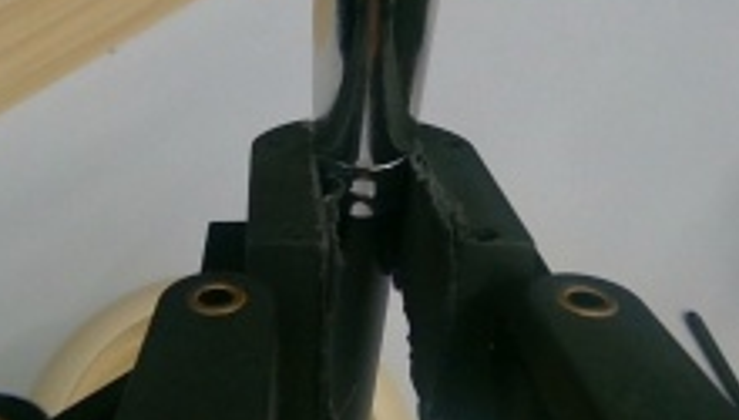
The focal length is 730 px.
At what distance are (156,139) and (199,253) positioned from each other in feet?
0.201

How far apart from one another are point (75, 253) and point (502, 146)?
0.209 meters

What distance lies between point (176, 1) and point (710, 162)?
11.86 inches

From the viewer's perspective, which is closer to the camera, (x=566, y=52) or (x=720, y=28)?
(x=566, y=52)

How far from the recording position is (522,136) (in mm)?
379

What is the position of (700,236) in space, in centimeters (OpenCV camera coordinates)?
(15.9, 1.2, 37.5)

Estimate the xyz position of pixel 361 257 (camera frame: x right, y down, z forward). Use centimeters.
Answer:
(-0.1, 0.6, 9.9)

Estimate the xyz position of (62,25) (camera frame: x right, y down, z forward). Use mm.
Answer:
(-165, -99, 369)

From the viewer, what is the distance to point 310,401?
0.271ft

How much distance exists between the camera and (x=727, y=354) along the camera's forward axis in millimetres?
344

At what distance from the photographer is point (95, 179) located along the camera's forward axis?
30.8cm

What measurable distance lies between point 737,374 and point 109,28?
1.128 feet

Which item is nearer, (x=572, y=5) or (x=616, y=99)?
(x=616, y=99)

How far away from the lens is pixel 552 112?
39.3 cm

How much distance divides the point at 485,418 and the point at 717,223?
1.101ft

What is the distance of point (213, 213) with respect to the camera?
31.4cm

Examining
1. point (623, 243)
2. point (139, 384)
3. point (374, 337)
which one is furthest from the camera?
point (623, 243)

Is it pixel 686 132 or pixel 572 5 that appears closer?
pixel 686 132

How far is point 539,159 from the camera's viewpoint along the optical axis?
374 millimetres

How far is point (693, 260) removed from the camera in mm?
366

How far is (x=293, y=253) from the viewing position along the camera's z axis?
0.259 feet

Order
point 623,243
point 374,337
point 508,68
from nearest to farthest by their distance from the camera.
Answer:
point 374,337
point 623,243
point 508,68
